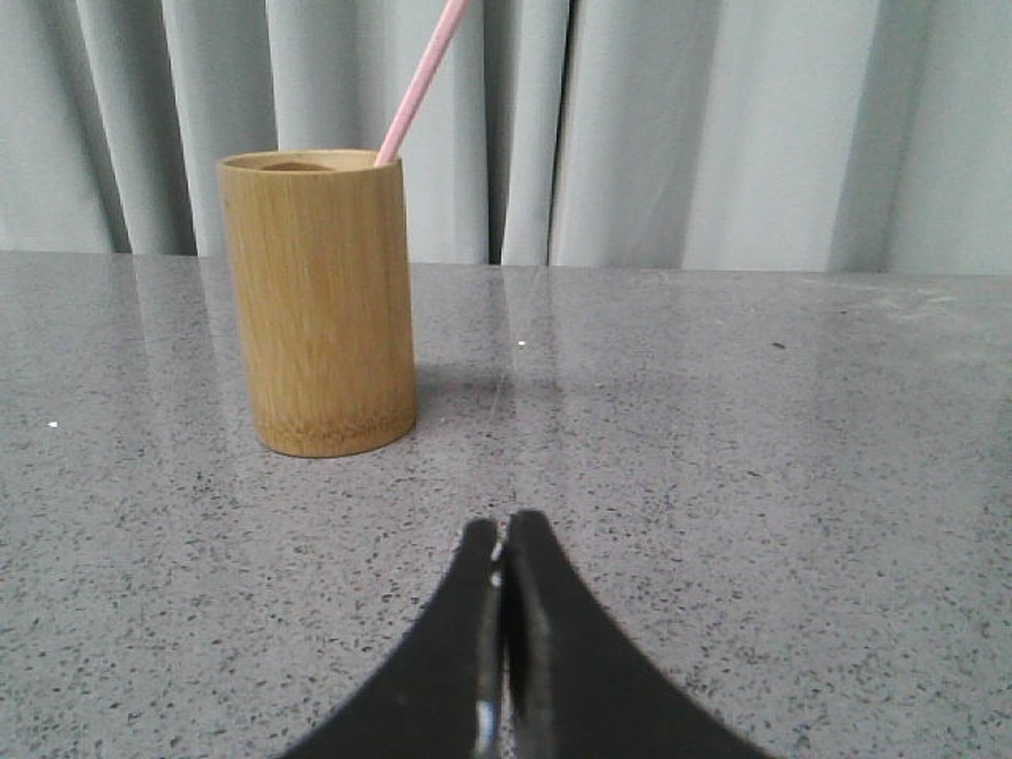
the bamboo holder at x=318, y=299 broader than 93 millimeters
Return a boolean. false
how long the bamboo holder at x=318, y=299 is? Estimated 5.8 inches.
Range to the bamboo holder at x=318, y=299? Somewhere near 12.8 inches.
